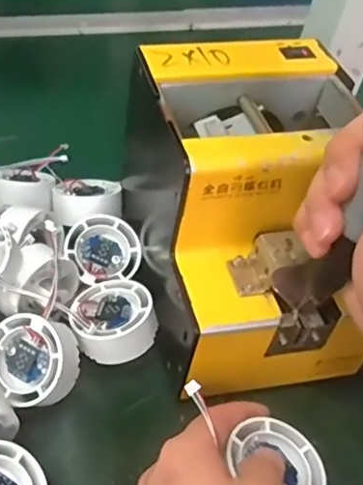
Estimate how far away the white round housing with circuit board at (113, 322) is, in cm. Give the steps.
Edge pixels: (68, 320), (158, 320)
Real size ~ 5.8 cm
Apparent size = 158 - 68 = 90 px
Focal length ~ 560 px
Depth = focal length * real size / apparent size = 560 * 5.8 / 90 = 36.1 cm
